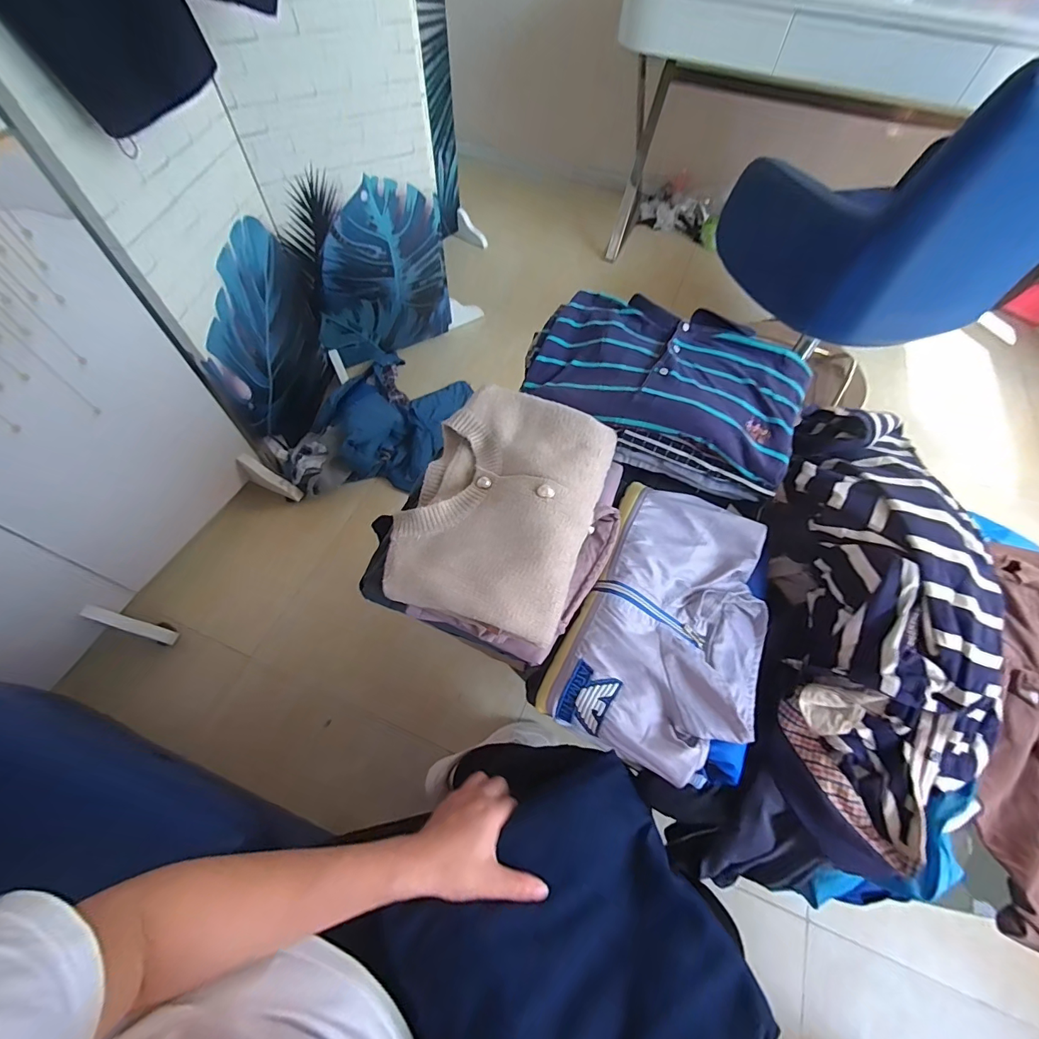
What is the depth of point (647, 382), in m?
0.557
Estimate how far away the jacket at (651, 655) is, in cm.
48.9
